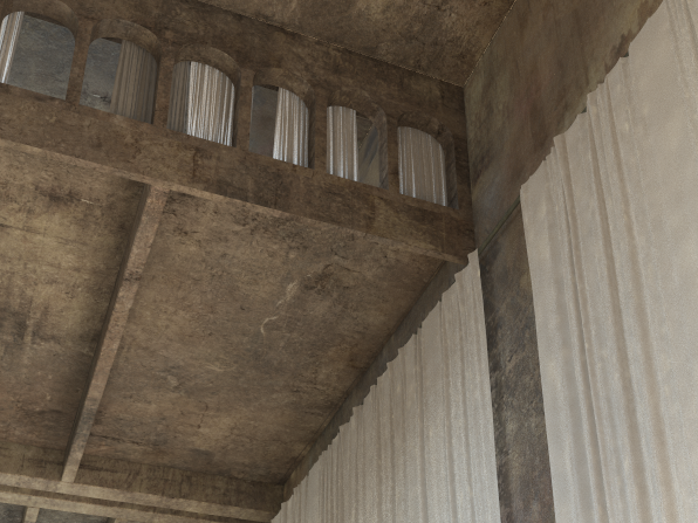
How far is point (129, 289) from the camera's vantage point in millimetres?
12227

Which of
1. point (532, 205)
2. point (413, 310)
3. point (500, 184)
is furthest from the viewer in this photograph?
point (413, 310)

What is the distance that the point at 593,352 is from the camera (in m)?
8.51

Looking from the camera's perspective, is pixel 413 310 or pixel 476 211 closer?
pixel 476 211

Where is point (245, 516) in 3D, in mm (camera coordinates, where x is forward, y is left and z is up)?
(17161, 1779, -4299)

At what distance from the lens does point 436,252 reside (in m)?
11.6

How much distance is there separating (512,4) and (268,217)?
3751 millimetres

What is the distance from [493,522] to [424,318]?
12.6 feet

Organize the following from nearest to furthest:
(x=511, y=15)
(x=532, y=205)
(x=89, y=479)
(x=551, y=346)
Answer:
(x=551, y=346)
(x=532, y=205)
(x=511, y=15)
(x=89, y=479)

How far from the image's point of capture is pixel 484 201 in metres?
11.9

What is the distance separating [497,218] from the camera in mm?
11493

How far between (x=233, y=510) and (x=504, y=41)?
8.86m

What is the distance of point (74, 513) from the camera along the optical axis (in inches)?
719

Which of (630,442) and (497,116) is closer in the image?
(630,442)

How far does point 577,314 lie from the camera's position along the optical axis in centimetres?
887

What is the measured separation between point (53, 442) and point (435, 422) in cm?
750

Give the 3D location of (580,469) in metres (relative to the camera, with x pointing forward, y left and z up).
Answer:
(8.26, -1.91, -1.70)

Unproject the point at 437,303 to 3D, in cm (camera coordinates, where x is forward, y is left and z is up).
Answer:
(1214, -104, -49)

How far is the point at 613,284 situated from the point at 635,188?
799 mm

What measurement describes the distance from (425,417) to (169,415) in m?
5.37

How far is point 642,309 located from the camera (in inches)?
314

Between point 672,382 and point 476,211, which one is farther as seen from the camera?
point 476,211

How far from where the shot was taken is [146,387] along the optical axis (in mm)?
14939
